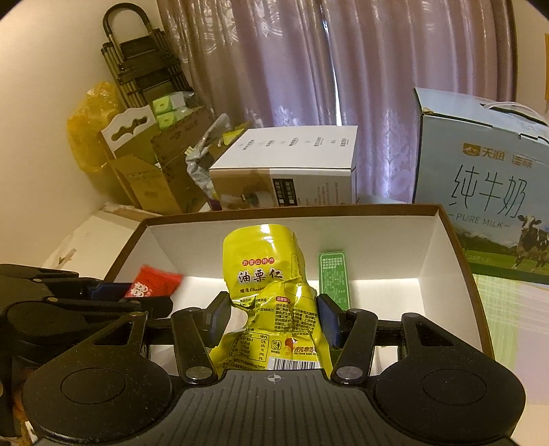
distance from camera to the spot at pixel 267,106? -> 131.2 cm.
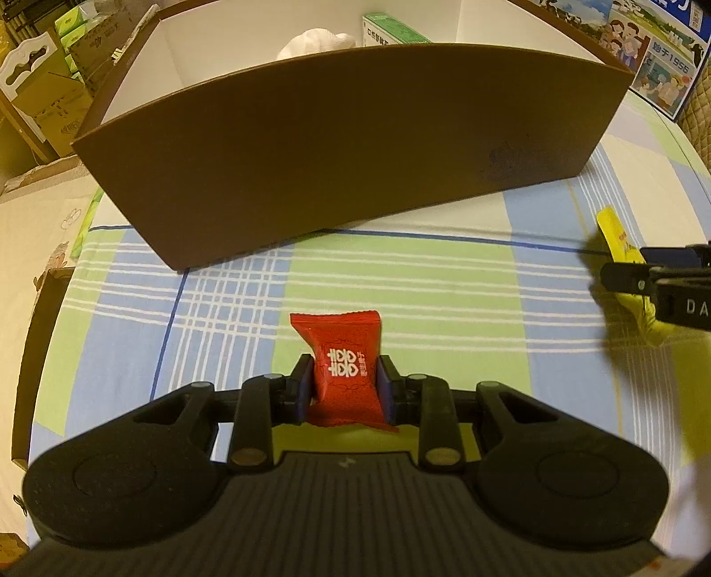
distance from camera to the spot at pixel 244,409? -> 8.1 cm.
